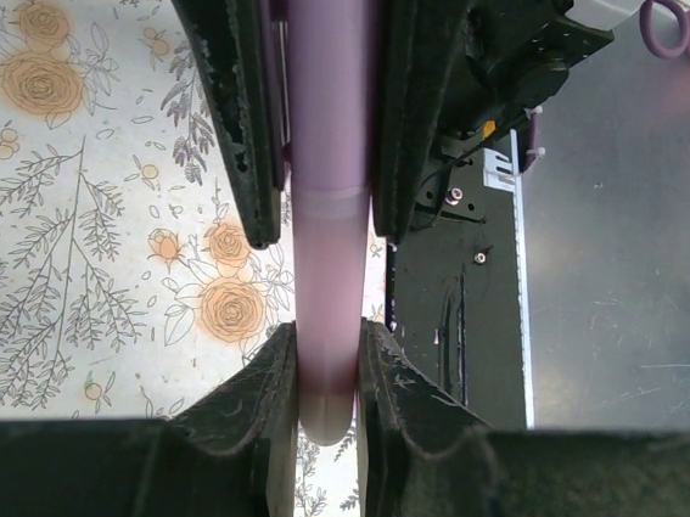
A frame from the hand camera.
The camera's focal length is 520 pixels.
Is it the case that point (269, 226) lies farther from the camera than point (129, 61)?
1) No
2) Yes
-> 1
Guess how far point (331, 110) is from the lens.
1) 8.0 cm
2) 12.3 cm
3) 18.9 cm
4) 5.2 cm
-> 1
how far away is point (55, 169) from the camera in this shot
1) 29.5 cm
2) 17.8 cm
-> 1
Depth estimate for point (121, 91), please.
1) 32.5 cm
2) 7.4 cm
3) 68.2 cm
4) 15.5 cm
-> 1
